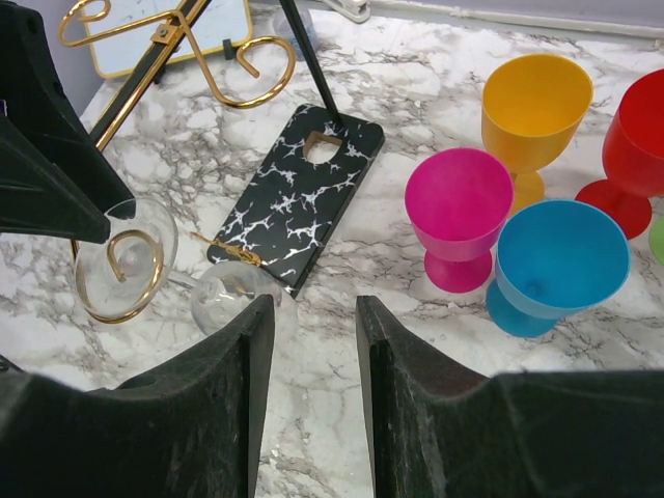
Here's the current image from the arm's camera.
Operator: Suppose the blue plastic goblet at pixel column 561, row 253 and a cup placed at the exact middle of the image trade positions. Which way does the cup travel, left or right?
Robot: right
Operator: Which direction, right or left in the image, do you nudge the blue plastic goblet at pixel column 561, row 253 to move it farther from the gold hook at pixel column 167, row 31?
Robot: right
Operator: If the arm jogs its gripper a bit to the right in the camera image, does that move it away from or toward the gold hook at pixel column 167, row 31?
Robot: away from
